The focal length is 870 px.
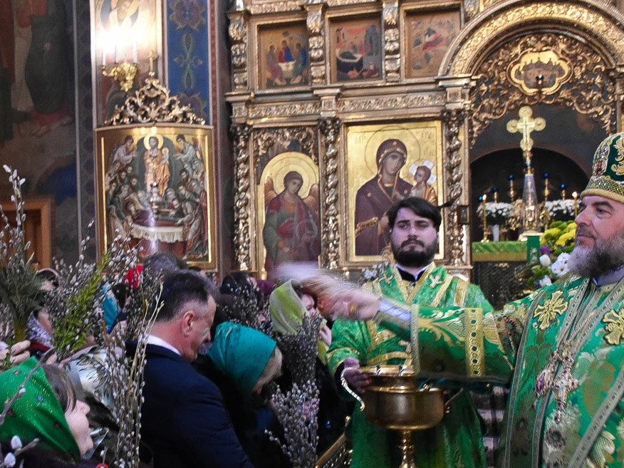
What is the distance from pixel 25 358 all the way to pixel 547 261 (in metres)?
5.14

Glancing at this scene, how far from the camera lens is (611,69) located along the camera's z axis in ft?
37.5

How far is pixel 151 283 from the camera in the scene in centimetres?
292

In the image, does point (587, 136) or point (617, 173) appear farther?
point (587, 136)

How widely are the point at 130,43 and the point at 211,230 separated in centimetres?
259

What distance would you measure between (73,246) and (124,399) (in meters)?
9.63

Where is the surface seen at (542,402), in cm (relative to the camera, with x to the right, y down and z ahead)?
(68, 51, 267)

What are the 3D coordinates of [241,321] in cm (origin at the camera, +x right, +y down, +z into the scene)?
(-33, 41, 403)

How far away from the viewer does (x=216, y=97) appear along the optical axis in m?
11.3

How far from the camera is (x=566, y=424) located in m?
2.56

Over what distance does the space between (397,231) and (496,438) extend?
13.3 ft

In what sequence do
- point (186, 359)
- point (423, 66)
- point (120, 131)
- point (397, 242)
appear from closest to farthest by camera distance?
point (186, 359) → point (397, 242) → point (120, 131) → point (423, 66)

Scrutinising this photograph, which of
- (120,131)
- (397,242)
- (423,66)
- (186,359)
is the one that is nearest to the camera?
(186,359)

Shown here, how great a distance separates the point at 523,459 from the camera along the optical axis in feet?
8.83

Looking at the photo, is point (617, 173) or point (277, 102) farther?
point (277, 102)

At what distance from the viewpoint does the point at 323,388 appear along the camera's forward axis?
4.37 metres

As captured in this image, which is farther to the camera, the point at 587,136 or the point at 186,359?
the point at 587,136

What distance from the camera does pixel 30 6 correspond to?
11.3m

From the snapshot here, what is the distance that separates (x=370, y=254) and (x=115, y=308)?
25.7ft

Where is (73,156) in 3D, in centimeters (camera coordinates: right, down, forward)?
(-306, -100, 1098)

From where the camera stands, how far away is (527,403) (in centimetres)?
275

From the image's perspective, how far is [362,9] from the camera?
1173cm

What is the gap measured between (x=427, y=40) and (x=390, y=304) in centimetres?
910
